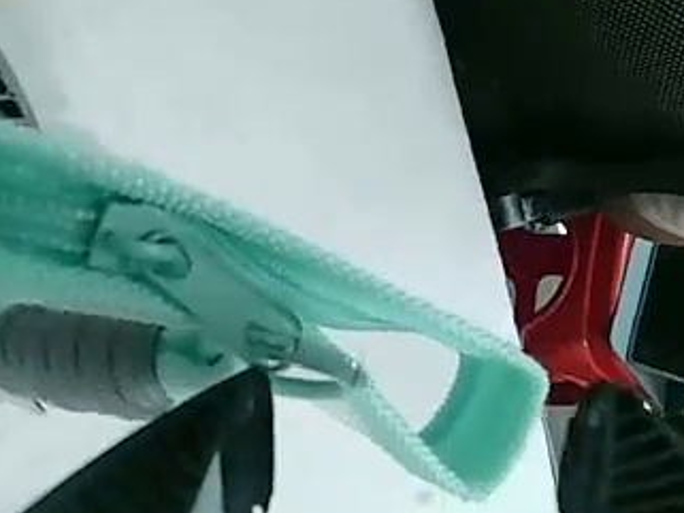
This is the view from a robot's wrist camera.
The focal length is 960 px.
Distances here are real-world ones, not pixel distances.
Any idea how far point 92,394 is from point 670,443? About 7.9 centimeters.
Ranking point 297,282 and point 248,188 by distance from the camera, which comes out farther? Point 248,188 lies farther out.
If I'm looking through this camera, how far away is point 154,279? Approximately 12.1 centimeters.
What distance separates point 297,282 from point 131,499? Roughly 3.7 centimeters in a straight line.
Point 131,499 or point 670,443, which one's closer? Point 131,499 is closer to the camera.
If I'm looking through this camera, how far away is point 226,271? It's 12.2 centimeters away.
